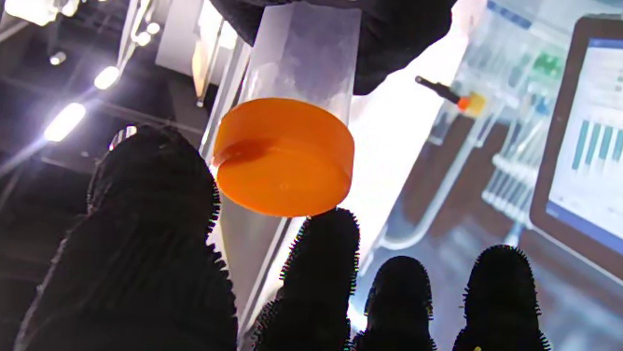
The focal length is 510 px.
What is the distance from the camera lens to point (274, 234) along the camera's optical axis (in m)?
1.491

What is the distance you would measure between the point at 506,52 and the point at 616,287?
1.686 ft

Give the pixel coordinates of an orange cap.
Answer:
(282, 158)

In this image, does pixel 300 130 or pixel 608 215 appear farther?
pixel 608 215

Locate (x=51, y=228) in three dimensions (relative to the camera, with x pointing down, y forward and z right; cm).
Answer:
(47.2, 463.9, -223.7)

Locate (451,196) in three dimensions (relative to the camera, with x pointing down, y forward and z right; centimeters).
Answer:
(4.2, 100.4, 28.4)

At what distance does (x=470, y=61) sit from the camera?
3.416 ft

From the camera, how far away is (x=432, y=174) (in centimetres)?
107.5

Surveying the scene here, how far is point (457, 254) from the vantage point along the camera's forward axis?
93.7 cm

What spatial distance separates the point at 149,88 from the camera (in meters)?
5.409

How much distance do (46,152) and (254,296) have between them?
4.131 meters

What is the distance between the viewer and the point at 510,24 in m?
0.983

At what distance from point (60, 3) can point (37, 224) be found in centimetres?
319.6

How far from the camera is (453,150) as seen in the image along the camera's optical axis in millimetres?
1040

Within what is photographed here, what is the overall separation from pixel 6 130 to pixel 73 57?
0.894m

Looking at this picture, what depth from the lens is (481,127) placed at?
99.2cm

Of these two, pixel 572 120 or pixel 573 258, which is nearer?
pixel 573 258

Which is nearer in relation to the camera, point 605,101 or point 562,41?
point 605,101
